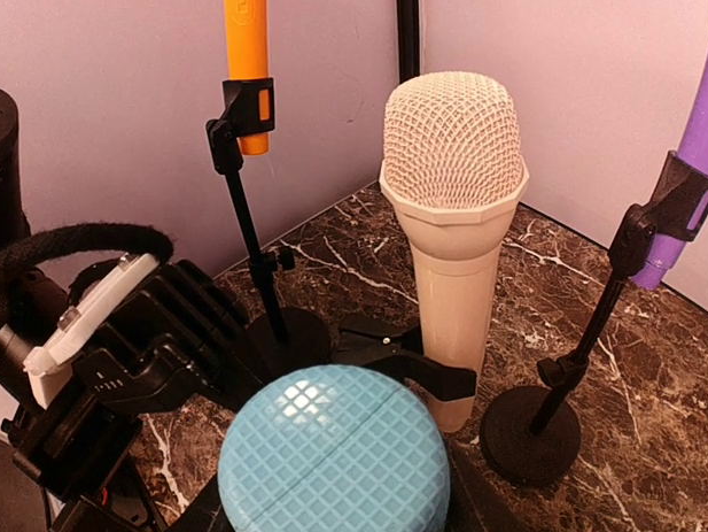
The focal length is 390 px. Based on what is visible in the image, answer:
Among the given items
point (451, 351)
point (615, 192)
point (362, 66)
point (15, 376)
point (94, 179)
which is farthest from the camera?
point (362, 66)

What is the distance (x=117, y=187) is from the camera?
44.7cm

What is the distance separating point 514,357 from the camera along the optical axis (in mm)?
440

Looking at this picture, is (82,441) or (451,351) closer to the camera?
(82,441)

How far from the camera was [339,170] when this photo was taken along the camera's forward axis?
0.723 m

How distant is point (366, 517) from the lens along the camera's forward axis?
0.048 meters

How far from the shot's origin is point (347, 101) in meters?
0.653

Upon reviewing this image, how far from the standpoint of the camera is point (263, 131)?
30.1 centimetres

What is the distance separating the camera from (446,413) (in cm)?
22.6

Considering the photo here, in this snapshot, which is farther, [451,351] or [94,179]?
[94,179]

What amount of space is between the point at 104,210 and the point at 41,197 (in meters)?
0.092

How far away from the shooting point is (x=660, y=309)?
462mm

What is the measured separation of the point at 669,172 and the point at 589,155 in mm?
418

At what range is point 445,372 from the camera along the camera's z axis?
18.5 centimetres

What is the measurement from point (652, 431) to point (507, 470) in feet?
0.654

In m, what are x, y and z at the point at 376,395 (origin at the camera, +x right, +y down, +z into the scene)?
(0.004, 0.022, 0.064)

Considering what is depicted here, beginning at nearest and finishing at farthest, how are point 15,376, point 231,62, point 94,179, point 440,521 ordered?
point 440,521, point 15,376, point 231,62, point 94,179

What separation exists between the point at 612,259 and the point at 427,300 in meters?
0.140

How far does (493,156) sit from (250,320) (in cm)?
45.3

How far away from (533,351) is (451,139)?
41.6 centimetres

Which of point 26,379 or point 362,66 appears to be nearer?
point 26,379

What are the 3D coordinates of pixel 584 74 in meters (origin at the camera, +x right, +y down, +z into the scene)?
(0.341, -0.281, 0.464)

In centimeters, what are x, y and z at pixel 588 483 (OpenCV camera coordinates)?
(24.6, 22.6, 31.8)
